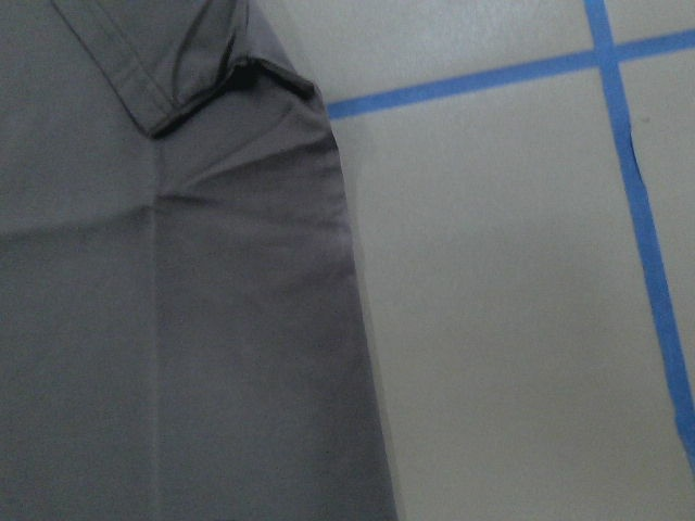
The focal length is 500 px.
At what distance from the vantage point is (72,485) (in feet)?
0.891

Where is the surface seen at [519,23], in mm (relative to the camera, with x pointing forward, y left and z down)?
(266, -91, -125)

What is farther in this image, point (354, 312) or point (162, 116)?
point (162, 116)

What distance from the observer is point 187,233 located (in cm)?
27.7

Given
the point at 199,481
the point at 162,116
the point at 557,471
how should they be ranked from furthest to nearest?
the point at 162,116 > the point at 199,481 > the point at 557,471

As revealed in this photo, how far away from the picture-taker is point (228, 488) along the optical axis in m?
0.260

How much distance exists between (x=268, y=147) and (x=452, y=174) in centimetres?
10.0

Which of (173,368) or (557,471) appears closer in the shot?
(557,471)

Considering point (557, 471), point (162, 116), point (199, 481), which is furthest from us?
point (162, 116)

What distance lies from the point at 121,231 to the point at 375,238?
14.3cm

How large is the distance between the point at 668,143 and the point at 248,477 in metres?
0.272

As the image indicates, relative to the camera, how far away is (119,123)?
288mm

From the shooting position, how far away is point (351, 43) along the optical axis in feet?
0.914

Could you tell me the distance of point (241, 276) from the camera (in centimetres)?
27.1

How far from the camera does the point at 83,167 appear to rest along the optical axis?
0.289 metres

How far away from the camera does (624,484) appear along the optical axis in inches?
9.31

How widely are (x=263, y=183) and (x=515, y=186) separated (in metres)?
0.133

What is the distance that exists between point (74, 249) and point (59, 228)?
0.016 meters

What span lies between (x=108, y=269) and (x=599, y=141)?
0.271 metres

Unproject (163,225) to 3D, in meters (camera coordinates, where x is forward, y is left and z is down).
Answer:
(0.279, 0.103, -0.019)

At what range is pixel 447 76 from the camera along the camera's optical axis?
26.8 cm

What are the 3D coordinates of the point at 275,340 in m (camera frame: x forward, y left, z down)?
(0.265, 0.039, 0.043)
